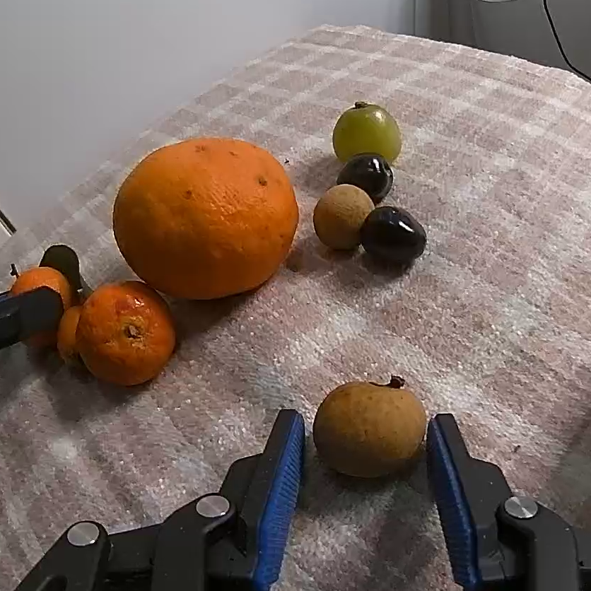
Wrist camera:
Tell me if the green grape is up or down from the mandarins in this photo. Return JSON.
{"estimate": "up"}
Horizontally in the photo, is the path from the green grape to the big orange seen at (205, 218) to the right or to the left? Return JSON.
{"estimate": "left"}
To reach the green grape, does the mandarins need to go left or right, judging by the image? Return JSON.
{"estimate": "right"}
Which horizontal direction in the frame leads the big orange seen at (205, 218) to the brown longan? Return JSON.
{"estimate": "right"}
